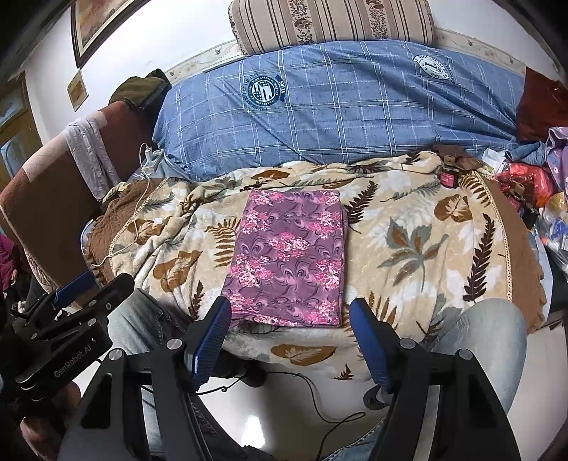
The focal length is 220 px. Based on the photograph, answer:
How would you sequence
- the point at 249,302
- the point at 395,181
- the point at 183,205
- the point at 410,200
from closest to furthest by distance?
the point at 249,302 < the point at 410,200 < the point at 395,181 < the point at 183,205

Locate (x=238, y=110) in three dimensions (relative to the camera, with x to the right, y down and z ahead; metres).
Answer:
(-0.172, -0.457, 0.642)

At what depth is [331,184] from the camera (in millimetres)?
591

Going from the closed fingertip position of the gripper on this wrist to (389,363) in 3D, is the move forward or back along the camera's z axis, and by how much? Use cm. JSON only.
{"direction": "back", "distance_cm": 6.4}

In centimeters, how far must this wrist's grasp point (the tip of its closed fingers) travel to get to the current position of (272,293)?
24.3

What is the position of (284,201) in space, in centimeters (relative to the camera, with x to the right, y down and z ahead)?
(-0.6, -8.2, 44.0)

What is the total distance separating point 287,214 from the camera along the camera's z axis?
0.43m

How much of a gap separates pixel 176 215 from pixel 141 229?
0.399 ft

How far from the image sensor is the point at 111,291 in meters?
0.12

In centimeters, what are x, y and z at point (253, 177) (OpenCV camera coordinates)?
(-11.1, -21.0, 68.3)

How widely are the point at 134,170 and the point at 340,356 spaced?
102.6 centimetres

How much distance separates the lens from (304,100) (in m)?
0.58

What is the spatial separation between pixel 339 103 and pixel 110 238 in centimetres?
80.7

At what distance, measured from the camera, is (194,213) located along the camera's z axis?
0.58 m

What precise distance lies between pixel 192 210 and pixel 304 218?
393 mm

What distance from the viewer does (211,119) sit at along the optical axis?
672 millimetres

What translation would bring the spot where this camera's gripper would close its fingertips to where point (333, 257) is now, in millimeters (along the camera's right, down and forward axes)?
(76, -11, 237)

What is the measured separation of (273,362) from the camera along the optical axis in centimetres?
48.9

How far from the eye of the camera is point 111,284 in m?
0.12

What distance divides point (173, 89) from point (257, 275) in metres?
0.89

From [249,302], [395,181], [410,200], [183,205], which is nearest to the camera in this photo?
[249,302]

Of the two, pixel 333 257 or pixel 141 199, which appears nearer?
pixel 333 257

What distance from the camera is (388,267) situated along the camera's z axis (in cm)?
36.4

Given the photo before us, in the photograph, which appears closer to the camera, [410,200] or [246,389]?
[410,200]

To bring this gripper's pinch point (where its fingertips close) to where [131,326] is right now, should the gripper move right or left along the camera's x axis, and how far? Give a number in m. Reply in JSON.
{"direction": "left", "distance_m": 0.260}

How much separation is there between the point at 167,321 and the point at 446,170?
76.9 centimetres
